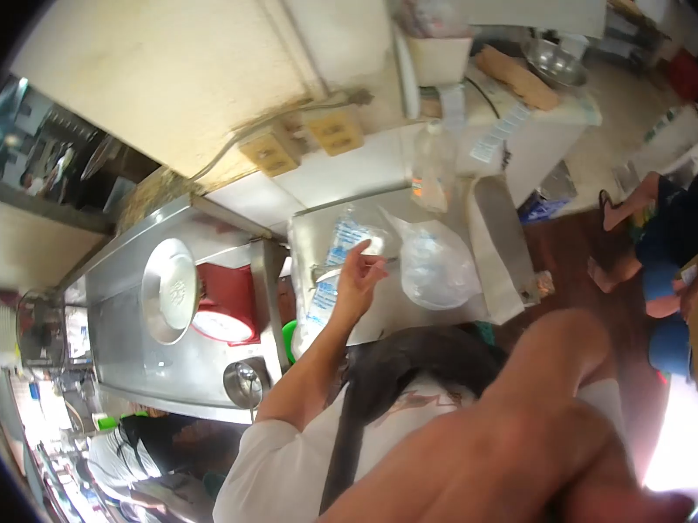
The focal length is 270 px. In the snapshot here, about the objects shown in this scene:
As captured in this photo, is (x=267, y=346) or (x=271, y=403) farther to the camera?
(x=267, y=346)

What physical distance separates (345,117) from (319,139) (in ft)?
0.193

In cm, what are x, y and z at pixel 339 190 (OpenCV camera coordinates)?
(-2.7, -19.4, 72.5)

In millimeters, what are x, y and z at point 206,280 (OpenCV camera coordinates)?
(-387, 51, 657)

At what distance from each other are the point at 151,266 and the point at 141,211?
0.219m

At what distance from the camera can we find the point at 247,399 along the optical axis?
773 millimetres

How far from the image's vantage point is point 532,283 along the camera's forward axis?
640 millimetres

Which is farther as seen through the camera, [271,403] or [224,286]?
[224,286]

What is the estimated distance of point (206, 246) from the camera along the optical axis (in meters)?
0.907

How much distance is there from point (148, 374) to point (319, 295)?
1137 millimetres

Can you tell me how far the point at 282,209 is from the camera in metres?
0.778

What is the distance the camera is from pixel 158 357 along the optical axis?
953 millimetres

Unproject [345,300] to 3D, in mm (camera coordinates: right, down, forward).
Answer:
(-6, 66, 454)

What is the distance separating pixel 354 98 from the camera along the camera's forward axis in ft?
1.169

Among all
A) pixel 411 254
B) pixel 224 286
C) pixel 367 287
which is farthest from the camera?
pixel 224 286

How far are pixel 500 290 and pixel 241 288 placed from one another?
759 millimetres

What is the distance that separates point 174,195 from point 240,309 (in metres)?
0.387

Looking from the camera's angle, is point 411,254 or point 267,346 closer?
point 411,254

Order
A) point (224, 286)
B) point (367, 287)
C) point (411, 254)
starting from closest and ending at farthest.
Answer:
point (411, 254) < point (367, 287) < point (224, 286)

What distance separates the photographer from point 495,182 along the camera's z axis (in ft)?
2.291

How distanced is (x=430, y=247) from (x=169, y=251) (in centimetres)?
62.1

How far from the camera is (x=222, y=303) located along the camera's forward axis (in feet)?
2.244

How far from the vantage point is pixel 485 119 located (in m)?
0.452
